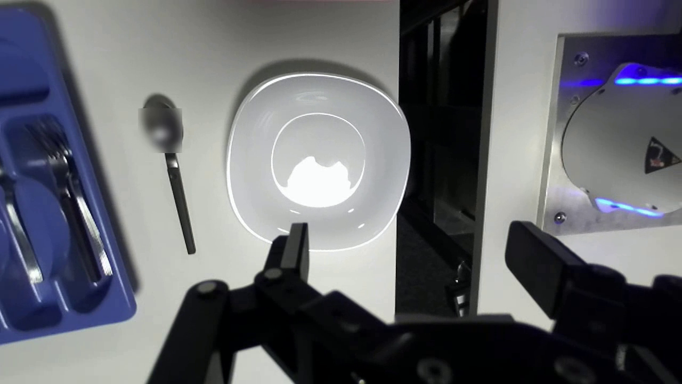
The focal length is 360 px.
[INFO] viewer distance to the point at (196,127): 43.2 centimeters.
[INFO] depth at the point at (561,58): 44.8 centimeters.
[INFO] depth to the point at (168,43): 40.5 centimeters.
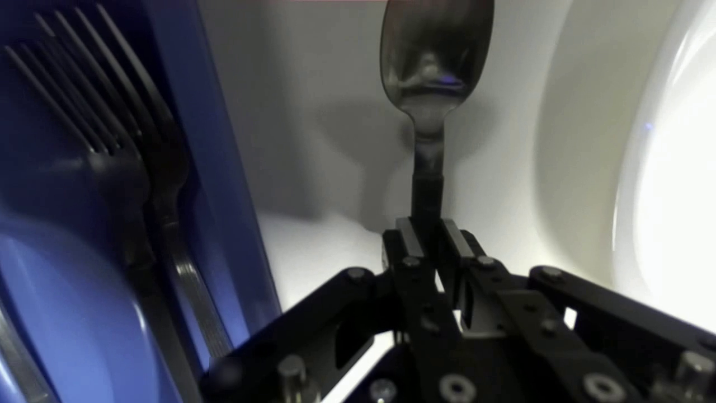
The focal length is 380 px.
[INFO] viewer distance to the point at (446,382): 7.2 centimeters.
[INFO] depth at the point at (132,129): 14.3 centimeters.
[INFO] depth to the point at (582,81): 17.4 centimeters.
